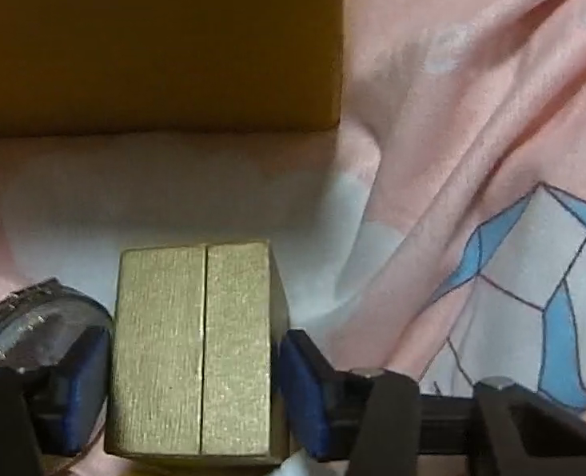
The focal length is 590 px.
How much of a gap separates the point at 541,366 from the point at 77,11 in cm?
13.7

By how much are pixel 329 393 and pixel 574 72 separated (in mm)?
109

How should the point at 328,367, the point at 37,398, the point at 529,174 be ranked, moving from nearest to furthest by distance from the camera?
the point at 37,398 → the point at 328,367 → the point at 529,174

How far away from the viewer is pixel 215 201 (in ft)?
0.680

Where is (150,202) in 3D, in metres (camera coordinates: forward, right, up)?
(0.208, -0.050, 0.013)

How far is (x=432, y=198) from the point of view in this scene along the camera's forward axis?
0.557 ft

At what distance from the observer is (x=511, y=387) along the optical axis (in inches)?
3.65

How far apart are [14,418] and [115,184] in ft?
0.480

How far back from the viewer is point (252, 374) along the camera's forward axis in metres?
0.135

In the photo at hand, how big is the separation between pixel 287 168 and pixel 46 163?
92 mm

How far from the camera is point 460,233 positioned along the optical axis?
0.543ft

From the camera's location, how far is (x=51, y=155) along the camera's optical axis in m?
0.215

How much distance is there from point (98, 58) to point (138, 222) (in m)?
0.069

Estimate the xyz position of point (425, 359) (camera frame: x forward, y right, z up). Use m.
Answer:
(0.165, 0.038, -0.035)

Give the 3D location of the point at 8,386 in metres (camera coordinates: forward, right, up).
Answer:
(0.085, -0.044, -0.024)

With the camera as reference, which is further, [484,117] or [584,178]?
[484,117]

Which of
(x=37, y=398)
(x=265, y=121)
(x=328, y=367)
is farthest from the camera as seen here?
(x=265, y=121)

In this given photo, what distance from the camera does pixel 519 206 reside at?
0.150 meters

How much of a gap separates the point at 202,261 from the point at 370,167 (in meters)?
0.082

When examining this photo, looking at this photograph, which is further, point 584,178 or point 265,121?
point 265,121

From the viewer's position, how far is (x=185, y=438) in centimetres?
13.0

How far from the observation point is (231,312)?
142 mm

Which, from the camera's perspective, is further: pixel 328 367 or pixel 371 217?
pixel 371 217
